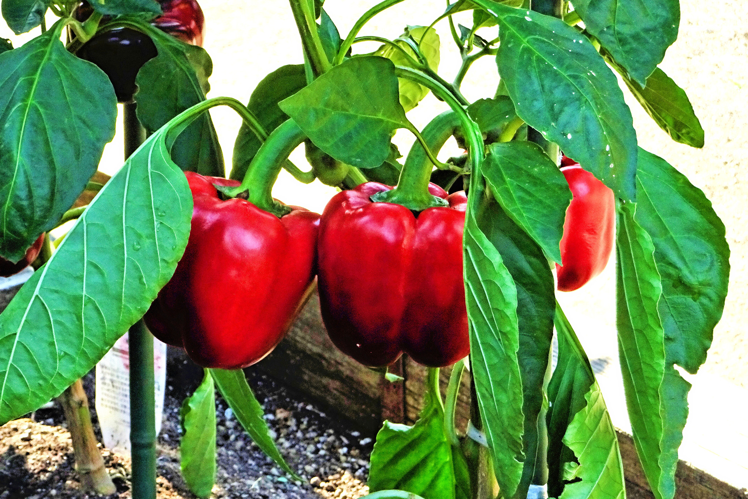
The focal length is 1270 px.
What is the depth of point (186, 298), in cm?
65.3
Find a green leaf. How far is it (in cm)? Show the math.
Location: (683, 259)
Opposite edges: (661, 158), (695, 373)
Size in the image = √((695 - 661)² + (373 - 158)²) = 218 px
Actual size ≈ 10.5 cm
Depth = focal length × actual size / size in the image = 1270 × 10.5 / 218 = 61.2 cm
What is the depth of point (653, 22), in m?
0.553
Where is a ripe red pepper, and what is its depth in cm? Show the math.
Location: (235, 279)
Opposite edges: (195, 361), (267, 212)
Size in the image = √((267 - 195)² + (361 - 212)²) = 165 px
Actual size ≈ 8.5 cm
Depth = focal length × actual size / size in the image = 1270 × 8.5 / 165 = 65.4 cm
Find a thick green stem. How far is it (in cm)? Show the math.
Location: (270, 167)
Opposite edges: (254, 204), (290, 119)
Size in the image = √((290 - 254)² + (204 - 119)²) = 92 px
Actual size ≈ 4.7 cm
Depth = focal length × actual size / size in the image = 1270 × 4.7 / 92 = 64.9 cm
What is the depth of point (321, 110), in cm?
56.0
